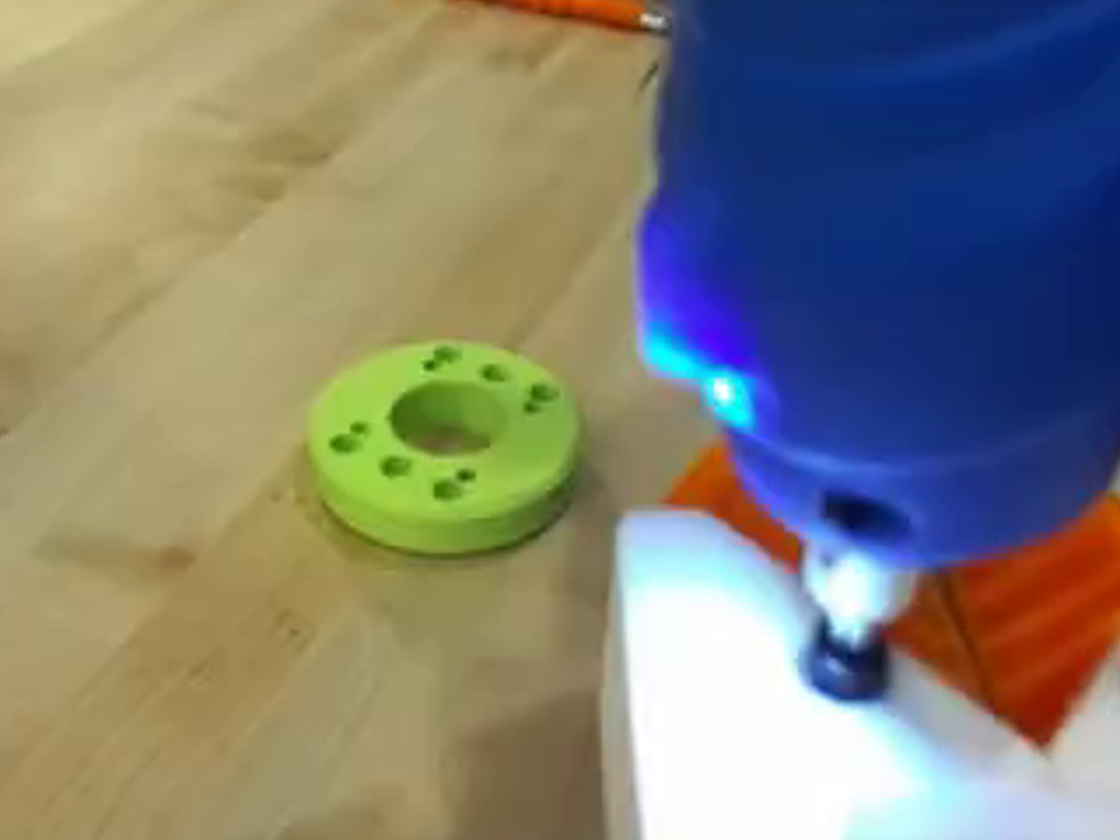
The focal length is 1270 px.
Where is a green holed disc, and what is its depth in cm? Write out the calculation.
Position in the image: (446, 425)
Opposite edges: (309, 449), (579, 449)
Span in pixels = 579 - 309 = 270 px
Physical span: about 8.4 cm
Depth = focal length * physical span / span in pixels = 1270 * 8.4 / 270 = 39.5 cm
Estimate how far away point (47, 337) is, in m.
0.465
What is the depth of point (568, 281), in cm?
51.7
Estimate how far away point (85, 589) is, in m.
0.370
